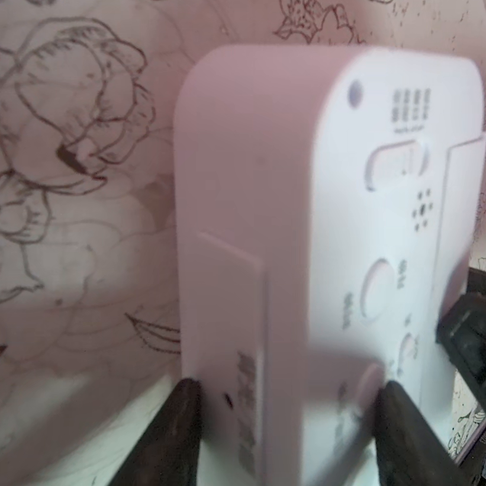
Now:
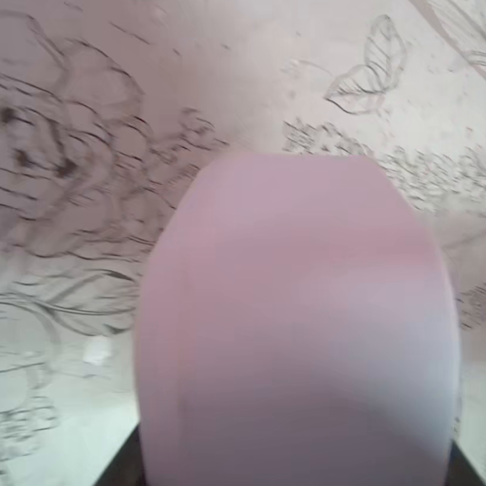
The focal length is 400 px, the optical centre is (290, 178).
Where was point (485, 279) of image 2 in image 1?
hidden
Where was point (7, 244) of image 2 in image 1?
out of view
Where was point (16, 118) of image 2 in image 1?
out of view
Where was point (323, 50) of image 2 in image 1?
out of view
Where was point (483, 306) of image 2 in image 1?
hidden
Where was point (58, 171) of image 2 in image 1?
out of view
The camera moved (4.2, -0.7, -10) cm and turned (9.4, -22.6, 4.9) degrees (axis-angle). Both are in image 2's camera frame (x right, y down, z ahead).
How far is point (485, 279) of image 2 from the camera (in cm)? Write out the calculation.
Match in image 1: hidden, so can't triangulate
Depth ≈ 27.3 cm
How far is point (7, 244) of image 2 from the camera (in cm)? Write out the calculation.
Match in image 1: out of view, so can't triangulate
Depth ≈ 16.1 cm
